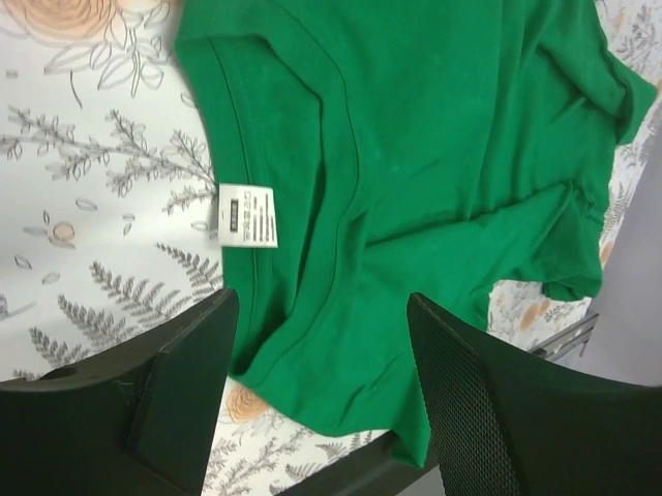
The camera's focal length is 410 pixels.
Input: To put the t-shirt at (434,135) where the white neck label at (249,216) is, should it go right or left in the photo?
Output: Left.
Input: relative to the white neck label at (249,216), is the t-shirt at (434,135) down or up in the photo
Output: Up.
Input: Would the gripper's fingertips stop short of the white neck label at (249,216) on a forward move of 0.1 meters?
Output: No.
